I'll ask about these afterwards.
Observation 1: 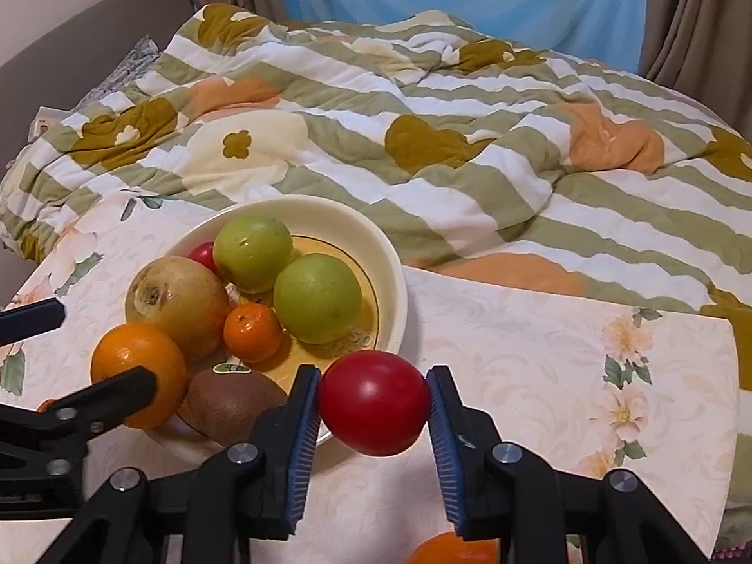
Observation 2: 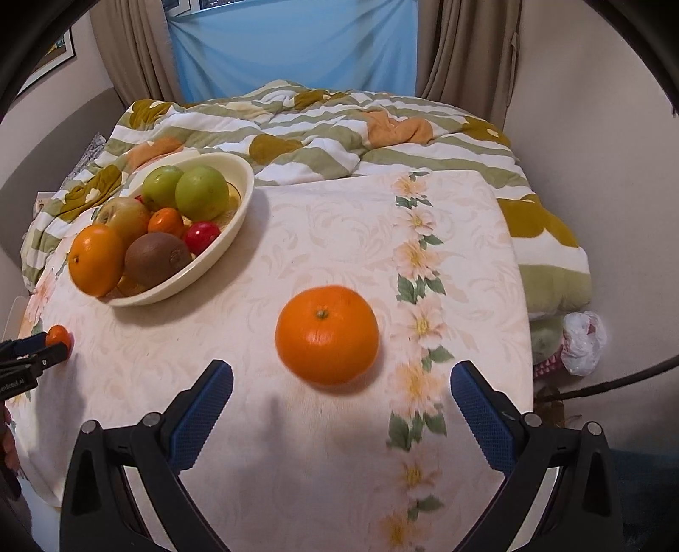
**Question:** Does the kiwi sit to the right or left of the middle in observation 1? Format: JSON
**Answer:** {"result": "left"}

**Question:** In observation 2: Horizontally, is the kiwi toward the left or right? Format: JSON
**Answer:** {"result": "left"}

